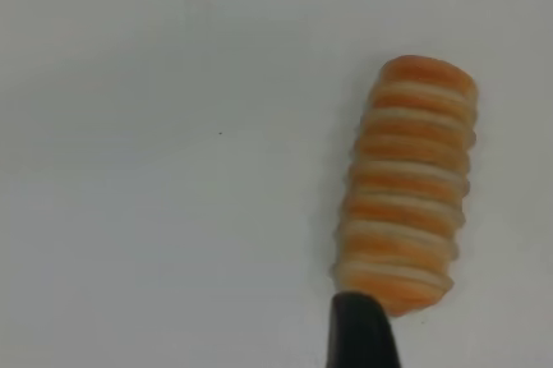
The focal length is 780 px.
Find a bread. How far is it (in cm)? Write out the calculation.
Location: (402, 217)
Edge pixels: (385, 307), (431, 59)
Apparent size = √((431 − 385)² + (307 − 59)²) = 252 px
Real size ≈ 14.3 cm
Depth = focal length × real size / apparent size = 780 × 14.3 / 252 = 44.3 cm
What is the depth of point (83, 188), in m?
0.48
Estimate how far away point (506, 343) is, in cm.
42.5
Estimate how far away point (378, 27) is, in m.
0.50
